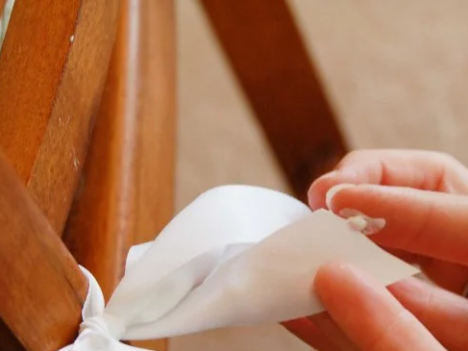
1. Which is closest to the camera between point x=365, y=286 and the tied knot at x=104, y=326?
It looks like the tied knot at x=104, y=326 is nearer.
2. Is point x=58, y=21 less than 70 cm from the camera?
yes
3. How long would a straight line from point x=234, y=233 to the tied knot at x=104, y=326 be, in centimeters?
5.8 cm or so.
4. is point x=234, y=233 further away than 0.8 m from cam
no
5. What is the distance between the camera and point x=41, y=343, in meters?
Roughly 0.290 m from the viewpoint.
